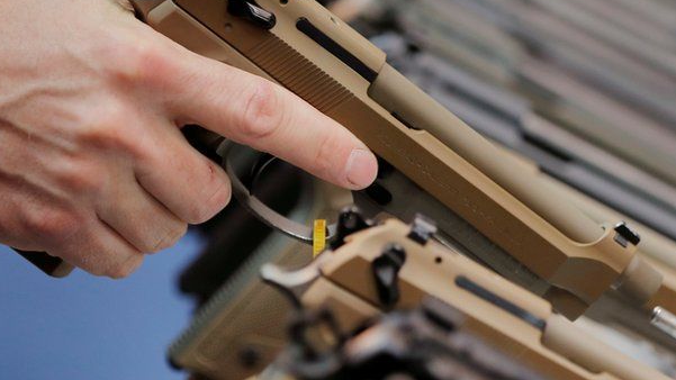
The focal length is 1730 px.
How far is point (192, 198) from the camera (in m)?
0.559
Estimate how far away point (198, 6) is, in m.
0.579
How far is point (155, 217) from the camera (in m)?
0.559
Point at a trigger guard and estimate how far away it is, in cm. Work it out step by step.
Location: (262, 206)
Edges: (216, 153), (309, 244)
Size in the image = sqrt((309 - 216)^2 + (244 - 153)^2) = 130 px
Physical size: about 4.5 cm
Depth = focal length * physical size / size in the image = 1730 * 4.5 / 130 = 59.9 cm
